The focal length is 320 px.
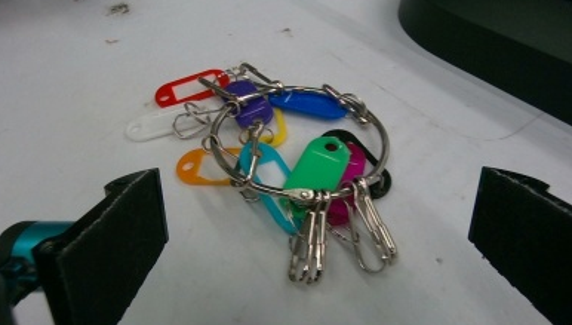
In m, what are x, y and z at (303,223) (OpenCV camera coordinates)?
(0.007, 0.025, 0.132)

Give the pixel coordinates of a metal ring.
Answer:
(372,138)

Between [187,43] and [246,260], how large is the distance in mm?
179

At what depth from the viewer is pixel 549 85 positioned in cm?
17.5

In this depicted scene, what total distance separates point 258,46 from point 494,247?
0.20m

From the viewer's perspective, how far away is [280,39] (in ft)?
0.79

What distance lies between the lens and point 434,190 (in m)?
0.15

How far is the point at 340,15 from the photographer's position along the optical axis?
0.26 metres

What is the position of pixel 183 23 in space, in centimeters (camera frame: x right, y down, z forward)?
(-8.4, -11.4, 26.3)

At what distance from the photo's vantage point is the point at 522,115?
0.18 m

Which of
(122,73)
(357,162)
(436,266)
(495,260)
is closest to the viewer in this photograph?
(495,260)

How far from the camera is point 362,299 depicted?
12.2 cm

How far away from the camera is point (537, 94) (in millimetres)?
182

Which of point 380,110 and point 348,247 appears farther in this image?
point 380,110

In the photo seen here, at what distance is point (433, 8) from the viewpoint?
209 millimetres

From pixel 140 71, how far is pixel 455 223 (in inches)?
8.38

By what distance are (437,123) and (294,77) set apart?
9.1 centimetres

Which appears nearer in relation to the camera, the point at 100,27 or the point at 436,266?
the point at 436,266
